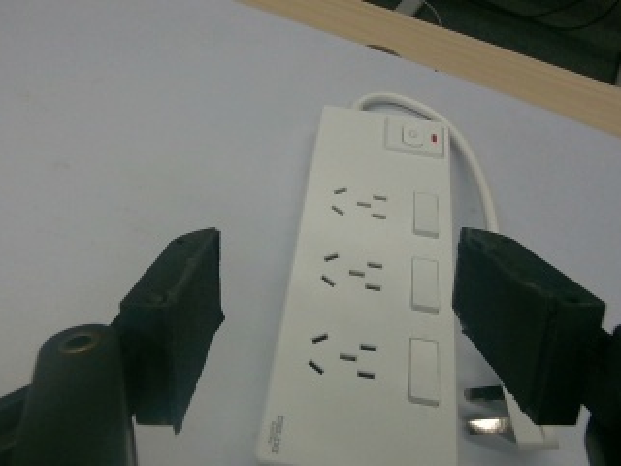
- Depth ordering question: the point at x=379, y=43 in front of the point at x=18, y=181 relative to the camera?
= no
- I want to know how far the point at x=379, y=43 is from the point at x=18, y=181. (in centimeters)
= 31.8
- How far is the point at x=328, y=298 from me, looking through this camera (centimeters)?
= 21.1
- Quick one: depth of the point at x=571, y=414 (centimeters)?
= 7.2
- Checking: how far is the point at x=482, y=391 from my camera right now (centimeters)?
= 20.2
- Can you see whether the point at x=35, y=228 or the point at x=513, y=70 is farther from the camera?
= point at x=513, y=70
- How far do you reckon the point at x=482, y=391 is from the point at x=328, y=298 (centimeters)?
= 8.5
